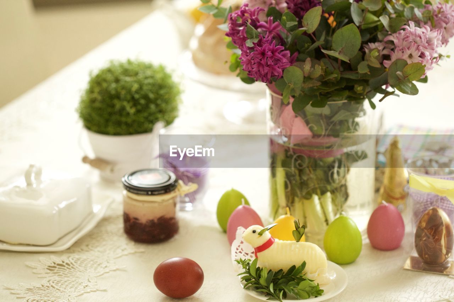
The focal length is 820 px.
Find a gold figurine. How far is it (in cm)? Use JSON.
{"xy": [394, 177], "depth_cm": 113.7}
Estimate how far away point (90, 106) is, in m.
1.26
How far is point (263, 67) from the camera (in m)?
0.95
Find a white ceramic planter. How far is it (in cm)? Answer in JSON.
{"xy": [125, 152], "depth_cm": 127.3}
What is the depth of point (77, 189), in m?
1.12
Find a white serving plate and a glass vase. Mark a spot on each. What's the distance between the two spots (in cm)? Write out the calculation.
White serving plate: at (328, 289), depth ≈ 95.5 cm
Glass vase: at (322, 163), depth ≈ 105.1 cm
Difference in the image plane ≈ 14.6 cm
Depth difference = 105.1 − 95.5 = 9.6 cm
Distance = √(difference in the image plane² + depth difference²) = √(14.6² + 9.6²) = 17.5 cm
